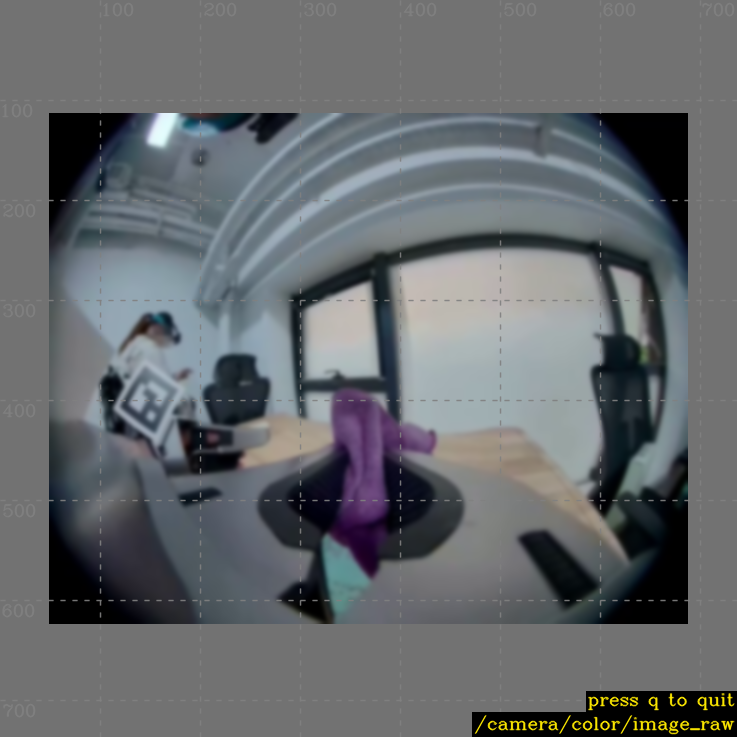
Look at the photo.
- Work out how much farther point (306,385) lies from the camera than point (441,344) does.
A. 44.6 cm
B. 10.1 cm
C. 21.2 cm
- A
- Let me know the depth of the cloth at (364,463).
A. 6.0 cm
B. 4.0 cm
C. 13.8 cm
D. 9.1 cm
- D
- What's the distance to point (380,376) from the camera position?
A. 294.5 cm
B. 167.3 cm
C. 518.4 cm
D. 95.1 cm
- D
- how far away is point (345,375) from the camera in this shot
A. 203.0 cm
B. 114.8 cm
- B
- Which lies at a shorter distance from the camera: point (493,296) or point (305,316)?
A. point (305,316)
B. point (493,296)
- B
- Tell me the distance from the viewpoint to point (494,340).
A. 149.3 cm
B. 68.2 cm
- B
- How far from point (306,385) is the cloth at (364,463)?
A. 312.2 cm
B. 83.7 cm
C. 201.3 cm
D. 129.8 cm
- D
